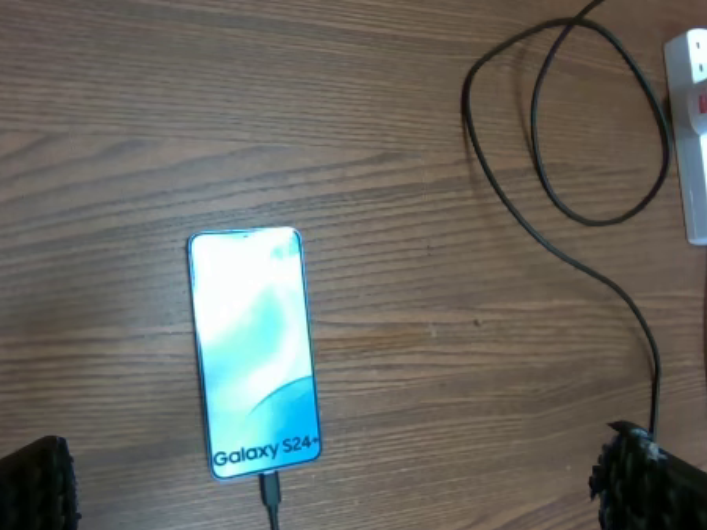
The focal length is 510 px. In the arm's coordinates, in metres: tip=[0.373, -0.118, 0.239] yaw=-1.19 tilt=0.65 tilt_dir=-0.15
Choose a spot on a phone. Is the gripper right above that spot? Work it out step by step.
Phone: at (249, 272)
Where the gripper would land: (179, 369)
Error right in the image: about 0.040 m
Error up in the image: about 0.063 m
Image right, in the arm's axes = (cos(yaw), sin(yaw)) = (cos(-1.19), sin(-1.19)) = (0.372, -0.928)
Image up, in the arm's axes = (-sin(yaw), cos(yaw)) = (0.928, 0.372)
Move = error right * image right + error up * image up = 0.040 * (0.372, -0.928) + 0.063 * (0.928, 0.372) = (0.073, -0.014) m
Target = tip + move = (0.373, -0.118) + (0.073, -0.014) = (0.446, -0.132) m
Distance to move = sqrt(0.073^2 + (-0.014)^2) = 0.074 m
Lined up (within 0.02 m)? 0.074 >= 0.02, so no
